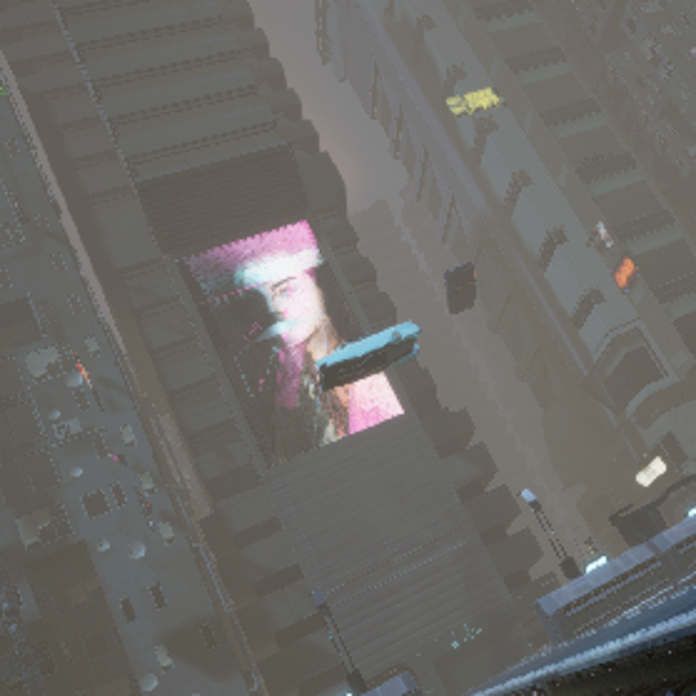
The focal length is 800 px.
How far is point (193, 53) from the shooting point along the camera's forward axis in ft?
178

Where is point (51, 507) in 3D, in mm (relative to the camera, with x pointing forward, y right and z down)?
(45890, -14949, 8544)

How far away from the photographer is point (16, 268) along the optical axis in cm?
5222

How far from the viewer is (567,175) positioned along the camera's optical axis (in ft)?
207

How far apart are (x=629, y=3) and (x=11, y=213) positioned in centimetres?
5313

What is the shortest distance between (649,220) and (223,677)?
44.4 m

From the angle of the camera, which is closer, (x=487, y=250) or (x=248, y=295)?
(x=248, y=295)

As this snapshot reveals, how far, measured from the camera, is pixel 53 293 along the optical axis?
169 feet

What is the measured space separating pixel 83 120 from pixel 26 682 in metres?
36.4

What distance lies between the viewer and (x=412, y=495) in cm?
4452

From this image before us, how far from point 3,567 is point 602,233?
45271 millimetres

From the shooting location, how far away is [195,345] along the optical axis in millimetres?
52302

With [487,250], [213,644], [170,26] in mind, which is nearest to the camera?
[213,644]

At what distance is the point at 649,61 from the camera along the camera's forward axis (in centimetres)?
7020

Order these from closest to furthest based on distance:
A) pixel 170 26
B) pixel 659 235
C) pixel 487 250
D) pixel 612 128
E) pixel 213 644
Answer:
pixel 213 644 → pixel 170 26 → pixel 659 235 → pixel 612 128 → pixel 487 250

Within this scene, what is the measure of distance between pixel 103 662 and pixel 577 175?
153 feet

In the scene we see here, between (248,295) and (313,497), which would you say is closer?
(313,497)

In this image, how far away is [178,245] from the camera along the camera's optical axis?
51.2 meters

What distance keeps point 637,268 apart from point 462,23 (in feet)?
94.3

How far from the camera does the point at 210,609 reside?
142ft

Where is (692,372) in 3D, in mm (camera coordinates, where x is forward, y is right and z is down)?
(56979, 26353, 1826)

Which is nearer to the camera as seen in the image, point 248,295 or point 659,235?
point 659,235

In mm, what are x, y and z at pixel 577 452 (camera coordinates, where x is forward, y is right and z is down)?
(72294, 21875, 9886)
